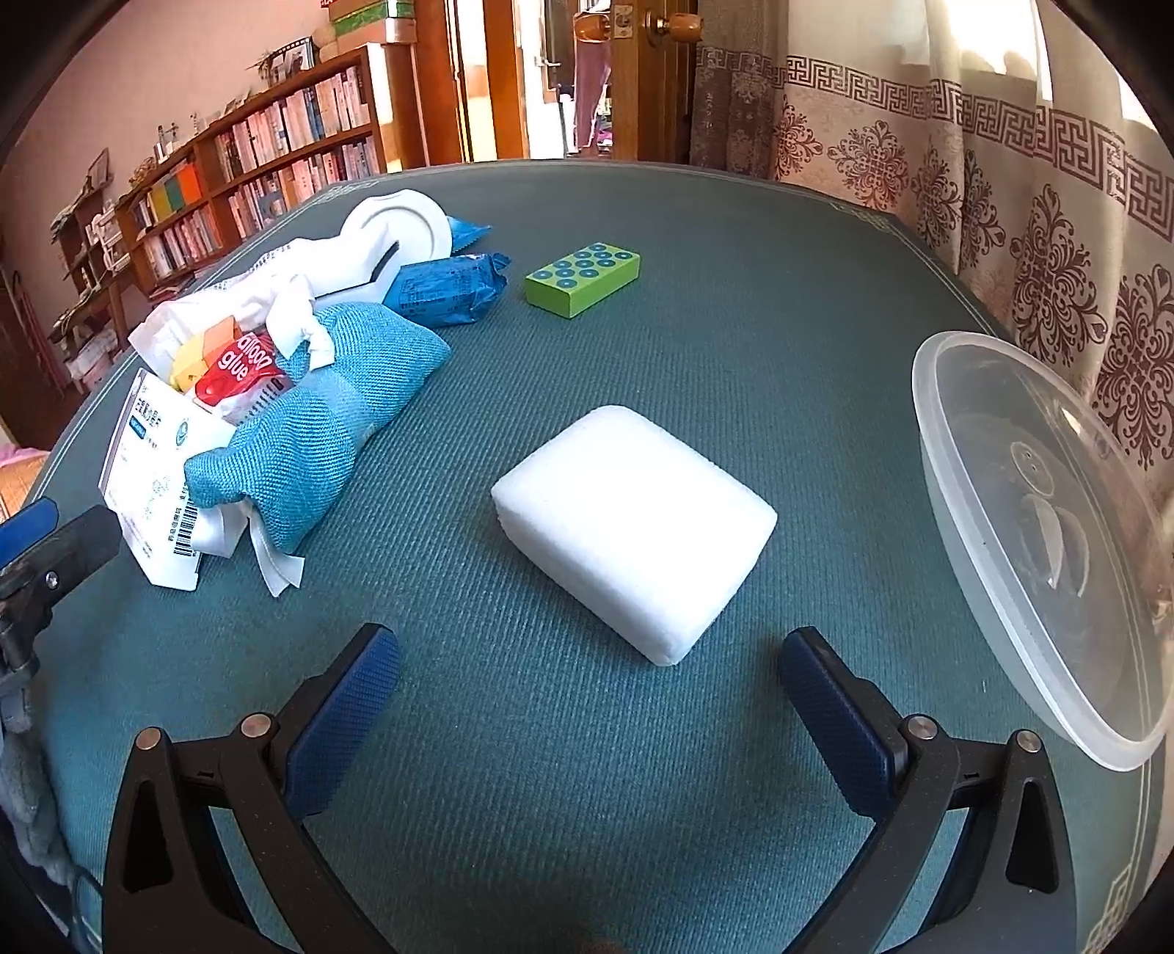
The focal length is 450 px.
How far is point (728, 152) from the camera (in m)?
0.64
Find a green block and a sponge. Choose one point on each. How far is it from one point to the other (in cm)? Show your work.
Green block: at (582, 278), depth: about 20.0 cm
Sponge: at (634, 531), depth: about 10.1 cm
Difference in the image plane: about 11.4 cm
Depth difference = 20.0 - 10.1 = 9.9 cm
Straight-line distance = sqrt(difference in the image plane^2 + depth difference^2) = sqrt(11.4^2 + 9.9^2) = 15.1 cm
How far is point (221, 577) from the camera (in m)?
0.12
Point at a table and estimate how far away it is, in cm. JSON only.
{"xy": [771, 308], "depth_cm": 22.1}
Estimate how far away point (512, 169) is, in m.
0.40
